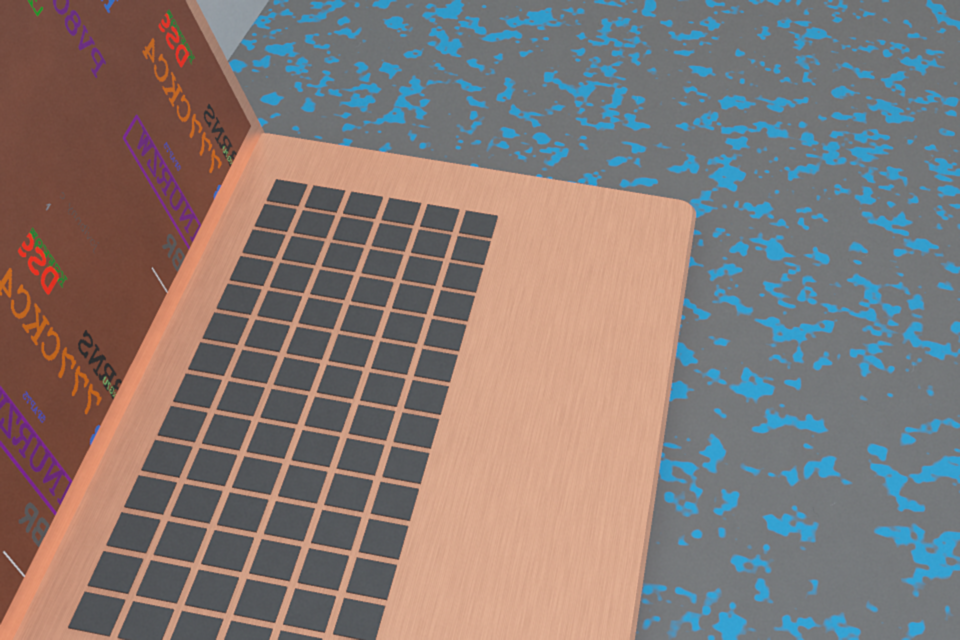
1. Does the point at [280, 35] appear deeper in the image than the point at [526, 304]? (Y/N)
Y
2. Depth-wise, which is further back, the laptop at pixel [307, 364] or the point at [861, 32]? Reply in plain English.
The point at [861, 32].
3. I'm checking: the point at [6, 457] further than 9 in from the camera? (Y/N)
Y
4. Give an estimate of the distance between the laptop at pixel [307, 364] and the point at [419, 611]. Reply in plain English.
~5.3 in
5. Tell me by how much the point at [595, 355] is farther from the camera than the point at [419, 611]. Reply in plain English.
Looks like 3.8 in.
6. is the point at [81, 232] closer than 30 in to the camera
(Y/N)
Y
